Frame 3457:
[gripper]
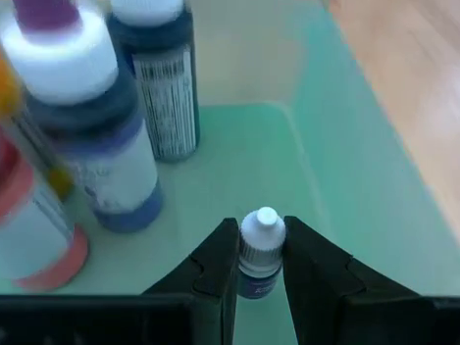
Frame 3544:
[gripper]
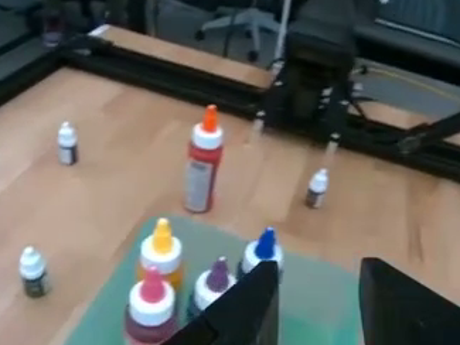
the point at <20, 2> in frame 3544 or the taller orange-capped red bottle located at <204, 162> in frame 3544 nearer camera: taller orange-capped red bottle located at <204, 162> in frame 3544
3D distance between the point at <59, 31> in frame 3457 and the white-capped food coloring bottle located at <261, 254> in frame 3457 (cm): 8
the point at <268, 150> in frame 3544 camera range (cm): 62
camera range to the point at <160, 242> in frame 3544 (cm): 31
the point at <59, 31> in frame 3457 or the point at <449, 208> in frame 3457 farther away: point at <449, 208> in frame 3457
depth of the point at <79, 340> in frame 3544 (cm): 36
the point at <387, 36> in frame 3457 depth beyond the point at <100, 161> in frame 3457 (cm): 16
